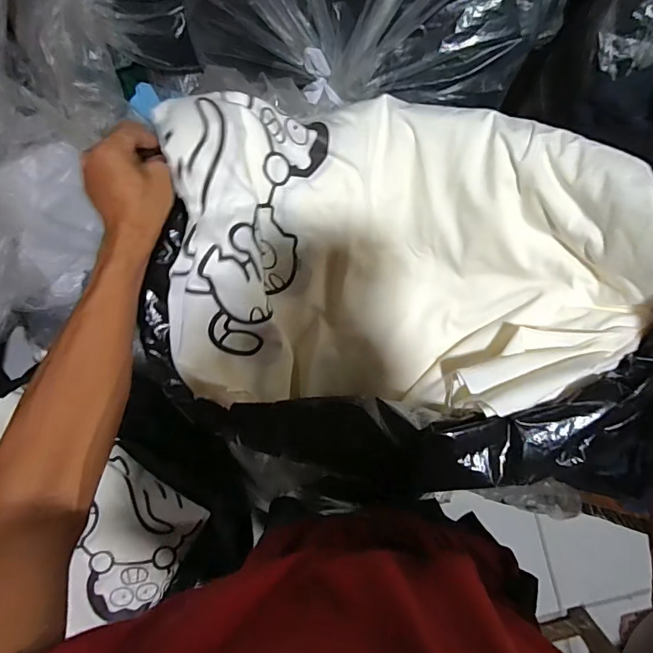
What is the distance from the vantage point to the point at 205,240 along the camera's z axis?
17.29 inches

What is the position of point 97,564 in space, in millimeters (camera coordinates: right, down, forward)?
(-343, 356, 694)

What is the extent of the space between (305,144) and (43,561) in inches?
16.42

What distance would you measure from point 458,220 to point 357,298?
0.485ft

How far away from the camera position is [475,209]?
48.5 cm

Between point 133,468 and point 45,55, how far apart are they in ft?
2.74

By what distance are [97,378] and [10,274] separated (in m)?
0.81

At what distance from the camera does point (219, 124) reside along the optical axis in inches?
17.80

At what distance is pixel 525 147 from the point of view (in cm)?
42.6

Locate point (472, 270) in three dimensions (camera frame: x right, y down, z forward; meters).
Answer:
(0.167, -0.065, 0.524)

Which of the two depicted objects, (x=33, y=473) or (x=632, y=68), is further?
(x=632, y=68)

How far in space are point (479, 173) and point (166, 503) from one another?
0.69 metres

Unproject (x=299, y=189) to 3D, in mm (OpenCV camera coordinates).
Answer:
(-28, -143, 481)

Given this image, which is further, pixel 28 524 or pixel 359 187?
pixel 359 187

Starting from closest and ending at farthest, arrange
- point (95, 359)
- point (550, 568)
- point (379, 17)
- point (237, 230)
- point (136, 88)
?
point (95, 359)
point (237, 230)
point (379, 17)
point (136, 88)
point (550, 568)

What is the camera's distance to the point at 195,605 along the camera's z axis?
0.33 m

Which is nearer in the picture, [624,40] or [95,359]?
[95,359]

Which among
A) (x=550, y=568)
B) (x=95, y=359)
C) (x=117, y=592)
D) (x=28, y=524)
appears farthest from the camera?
(x=550, y=568)

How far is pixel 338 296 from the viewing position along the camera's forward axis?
1.830ft

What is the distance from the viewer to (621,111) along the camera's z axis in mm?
635

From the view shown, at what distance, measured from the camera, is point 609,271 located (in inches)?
16.70

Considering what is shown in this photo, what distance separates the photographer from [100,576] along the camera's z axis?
0.69 meters

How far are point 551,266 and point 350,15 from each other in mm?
438
